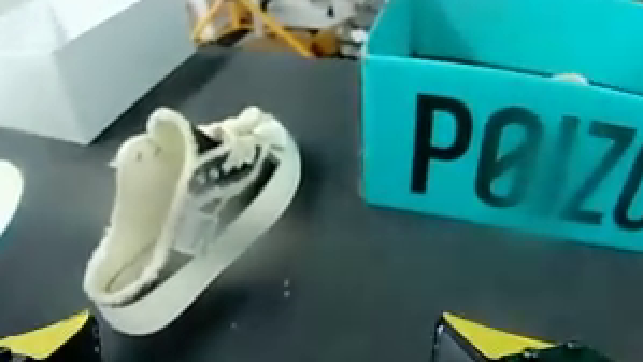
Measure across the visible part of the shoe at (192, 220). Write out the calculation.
Physical span: about 13.7 cm
Endpoints: (121, 147), (232, 261)
Span in pixels = sqrt((232 - 121)^2 + (261 - 147)^2) = 159 px
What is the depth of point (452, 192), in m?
0.378
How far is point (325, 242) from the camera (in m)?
0.399
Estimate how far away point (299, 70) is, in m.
0.671
